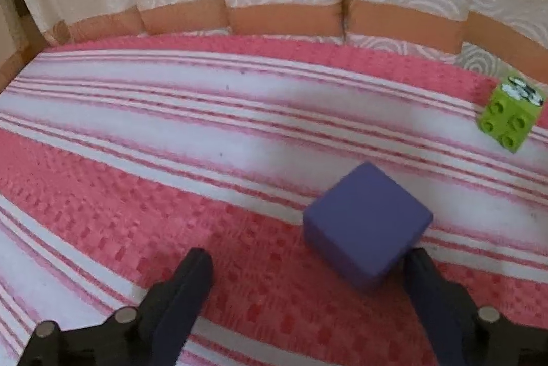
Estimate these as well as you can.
Is the claim 'the purple block at [367, 222] is not on the right side of the photo' correct?
[A] no
[B] yes
A
If the purple block at [367, 222] were moved halfway toward the lime green plastic brick at [512, 110], would it then be left of the lime green plastic brick at [512, 110] in the camera's view?
[A] yes
[B] no
A
For a person standing where the camera is and facing the same way, which hand, right or left, is nearer to the pink-and-white striped cloth at [118, 156]?
[A] right
[B] left
B
